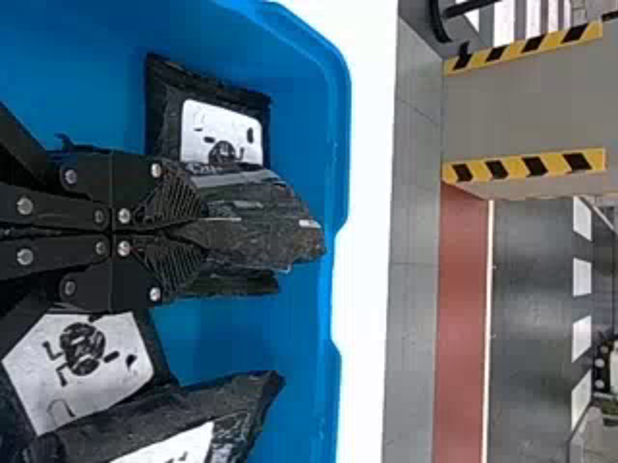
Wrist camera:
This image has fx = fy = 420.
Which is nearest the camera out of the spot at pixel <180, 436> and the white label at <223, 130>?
It's the spot at pixel <180, 436>.
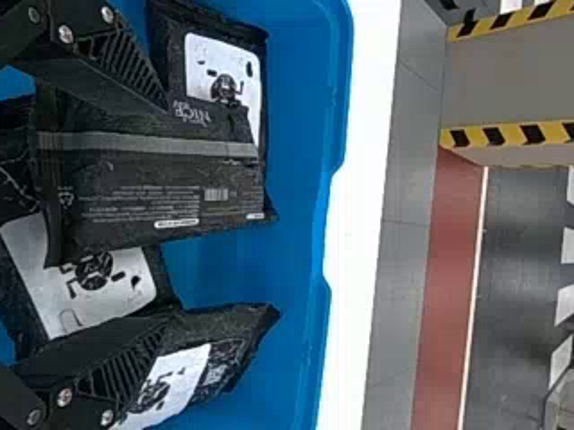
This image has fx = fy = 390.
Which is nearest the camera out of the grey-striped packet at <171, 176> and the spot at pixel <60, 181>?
It's the spot at pixel <60, 181>.
